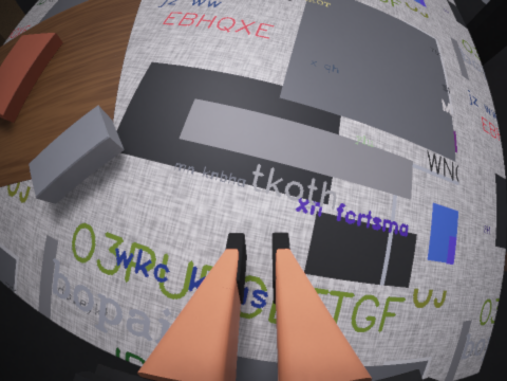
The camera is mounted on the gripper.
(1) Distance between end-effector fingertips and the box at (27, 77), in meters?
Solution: Roughly 0.301 m.
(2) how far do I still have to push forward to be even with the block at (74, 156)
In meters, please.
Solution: 0.024 m or so.
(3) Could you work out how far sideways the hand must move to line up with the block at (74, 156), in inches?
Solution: Approximately 5.1 in to the left.
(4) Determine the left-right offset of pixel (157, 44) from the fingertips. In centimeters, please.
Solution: Something like 10.0 cm to the left.
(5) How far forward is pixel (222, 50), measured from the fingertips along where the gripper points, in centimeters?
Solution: Roughly 12.7 cm ahead of the tips.
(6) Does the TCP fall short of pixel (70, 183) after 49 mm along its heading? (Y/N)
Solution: N.
